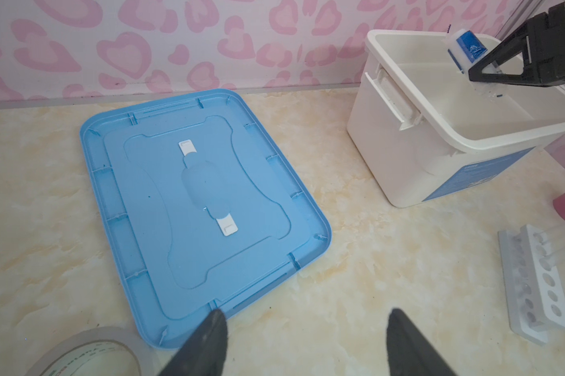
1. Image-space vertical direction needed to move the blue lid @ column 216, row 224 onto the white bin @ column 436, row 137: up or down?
up
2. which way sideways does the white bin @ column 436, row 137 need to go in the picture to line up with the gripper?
left
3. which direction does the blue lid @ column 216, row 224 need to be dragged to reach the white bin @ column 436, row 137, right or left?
right
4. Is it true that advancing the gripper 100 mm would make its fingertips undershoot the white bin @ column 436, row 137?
yes
